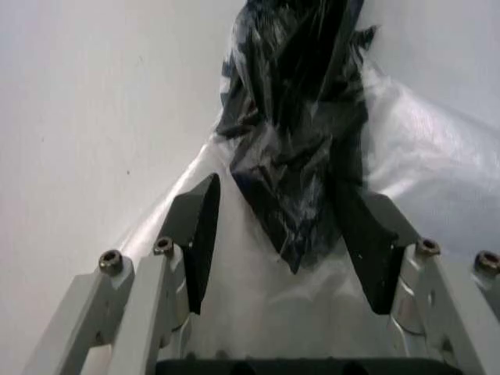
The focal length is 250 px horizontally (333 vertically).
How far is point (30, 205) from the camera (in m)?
0.22
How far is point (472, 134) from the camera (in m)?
0.12
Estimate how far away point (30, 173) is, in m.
0.22
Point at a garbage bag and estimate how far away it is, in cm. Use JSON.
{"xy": [294, 112], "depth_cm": 11.9}
